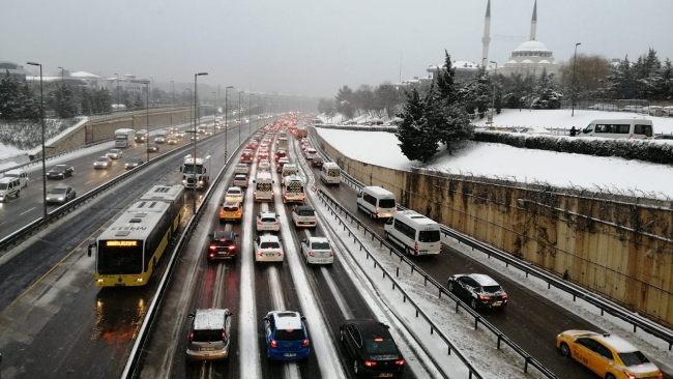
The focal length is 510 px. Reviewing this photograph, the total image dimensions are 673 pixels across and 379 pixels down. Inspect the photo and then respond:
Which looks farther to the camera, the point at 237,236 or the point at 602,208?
the point at 237,236

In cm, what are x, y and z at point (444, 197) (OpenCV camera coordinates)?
(811, 58, 3859)

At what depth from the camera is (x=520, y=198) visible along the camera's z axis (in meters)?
29.8

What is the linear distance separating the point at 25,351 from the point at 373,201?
1078 inches

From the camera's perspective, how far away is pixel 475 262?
30.0 metres

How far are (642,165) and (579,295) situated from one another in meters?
11.7

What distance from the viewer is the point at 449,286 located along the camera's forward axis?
25.0 meters

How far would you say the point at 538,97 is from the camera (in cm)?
7969

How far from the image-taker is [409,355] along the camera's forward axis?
17.9 meters

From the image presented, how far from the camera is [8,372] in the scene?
51.0 ft

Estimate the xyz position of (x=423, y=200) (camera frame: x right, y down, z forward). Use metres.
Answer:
(7.12, 0.88, 41.88)

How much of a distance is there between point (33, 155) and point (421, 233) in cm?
6342

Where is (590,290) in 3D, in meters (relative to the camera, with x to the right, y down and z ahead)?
(12.13, 4.82, 24.55)

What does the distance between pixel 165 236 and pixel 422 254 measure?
14561 millimetres

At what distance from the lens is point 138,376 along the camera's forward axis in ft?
50.8

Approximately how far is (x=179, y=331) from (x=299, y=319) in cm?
495

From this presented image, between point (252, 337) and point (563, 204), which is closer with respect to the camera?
point (252, 337)

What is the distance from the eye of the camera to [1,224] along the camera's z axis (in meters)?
34.2

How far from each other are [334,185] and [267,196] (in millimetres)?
12915

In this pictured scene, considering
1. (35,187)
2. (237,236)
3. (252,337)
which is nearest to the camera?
(252,337)

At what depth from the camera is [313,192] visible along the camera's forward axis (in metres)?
52.4

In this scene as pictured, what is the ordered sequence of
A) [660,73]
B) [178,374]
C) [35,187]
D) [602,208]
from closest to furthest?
[178,374]
[602,208]
[35,187]
[660,73]

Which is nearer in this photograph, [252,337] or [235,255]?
[252,337]
